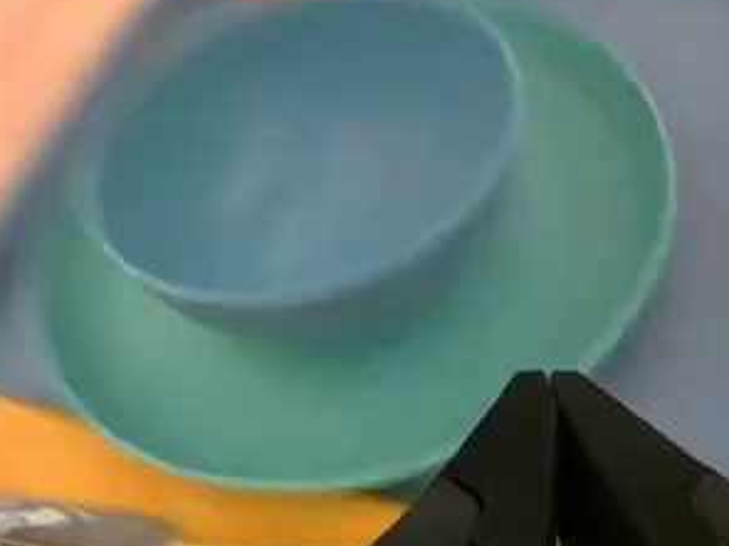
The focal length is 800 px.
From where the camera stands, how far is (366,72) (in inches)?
12.50

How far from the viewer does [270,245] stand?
0.33m

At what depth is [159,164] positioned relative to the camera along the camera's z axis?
12.18 inches

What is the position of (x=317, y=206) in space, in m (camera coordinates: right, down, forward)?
(-0.018, -0.027, 0.332)

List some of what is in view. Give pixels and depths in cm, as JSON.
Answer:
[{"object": "bowl", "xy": [307, 151], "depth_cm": 33.3}]

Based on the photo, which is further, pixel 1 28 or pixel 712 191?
pixel 1 28

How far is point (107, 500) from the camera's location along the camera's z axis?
0.944 ft

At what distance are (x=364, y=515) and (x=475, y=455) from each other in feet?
0.63

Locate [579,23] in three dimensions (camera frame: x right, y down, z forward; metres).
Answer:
(0.113, -0.132, 0.409)

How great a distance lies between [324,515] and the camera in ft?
0.87

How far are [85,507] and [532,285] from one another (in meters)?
0.18

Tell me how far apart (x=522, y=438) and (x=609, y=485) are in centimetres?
1.2

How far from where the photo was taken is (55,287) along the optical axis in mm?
335

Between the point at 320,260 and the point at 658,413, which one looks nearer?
the point at 658,413

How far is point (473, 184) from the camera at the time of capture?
0.29m

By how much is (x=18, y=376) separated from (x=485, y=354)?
0.635 ft

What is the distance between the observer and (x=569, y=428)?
86mm

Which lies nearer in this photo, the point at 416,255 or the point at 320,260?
the point at 416,255
